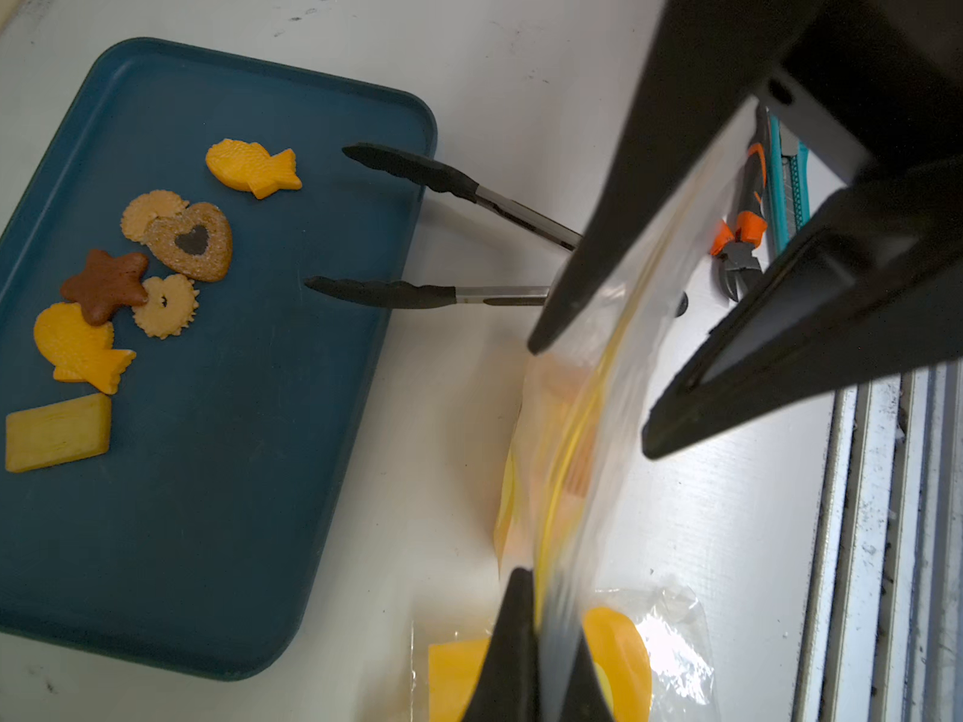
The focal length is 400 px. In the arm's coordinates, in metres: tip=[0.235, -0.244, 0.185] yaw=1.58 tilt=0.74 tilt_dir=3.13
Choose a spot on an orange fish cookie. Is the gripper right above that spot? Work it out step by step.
Orange fish cookie: pixel (242, 163)
Going straight down, the gripper lands at: (534, 517)
Offset right in the image ≈ -0.204 m
Offset up in the image ≈ 0.222 m
Image right, in the arm's axes = (cos(yaw), sin(yaw)) = (cos(1.58), sin(1.58)) = (-0.009, 1.000)
Image up, in the arm's axes = (-sin(yaw), cos(yaw)) = (-1.000, -0.009)
Move = offset right × image right + offset up × image up = -0.204 × (-0.009, 1.000) + 0.222 × (-1.000, -0.009) = (-0.220, -0.206) m
Goal = tip + move = (0.235, -0.244) + (-0.220, -0.206) = (0.015, -0.450) m
Distance to move = √((-0.220)² + (-0.206)²) = 0.301 m
Lined up (within 0.02 m)? 0.301 ≥ 0.02, so no
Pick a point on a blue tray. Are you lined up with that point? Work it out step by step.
Blue tray: pixel (145, 552)
Going straight down, the gripper lands at: (534, 517)
Offset right in the image ≈ -0.235 m
Offset up in the image ≈ -0.017 m
Image right, in the arm's axes = (cos(yaw), sin(yaw)) = (cos(1.58), sin(1.58)) = (-0.009, 1.000)
Image up, in the arm's axes = (-sin(yaw), cos(yaw)) = (-1.000, -0.009)
Move = offset right × image right + offset up × image up = -0.235 × (-0.009, 1.000) + (-0.017) × (-1.000, -0.009) = (0.019, -0.235) m
Goal = tip + move = (0.235, -0.244) + (0.019, -0.235) = (0.254, -0.479) m
Distance to move = √(0.019² + (-0.235)²) = 0.236 m
Lined up (within 0.02 m)? 0.236 ≥ 0.02, so no
